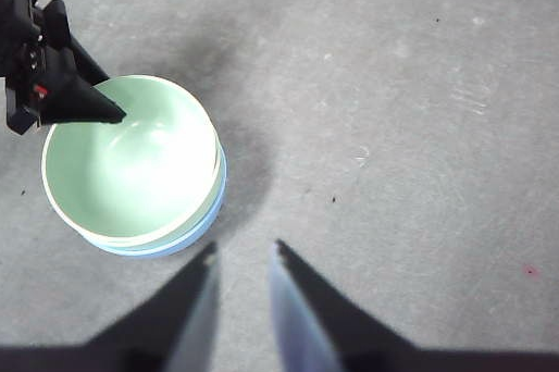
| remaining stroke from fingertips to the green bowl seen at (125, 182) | 10.9 in |
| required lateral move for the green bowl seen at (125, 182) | Left |
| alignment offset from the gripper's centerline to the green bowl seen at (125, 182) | Left by 4.2 in / down by 4.0 in |
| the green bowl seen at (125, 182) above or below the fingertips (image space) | Above |
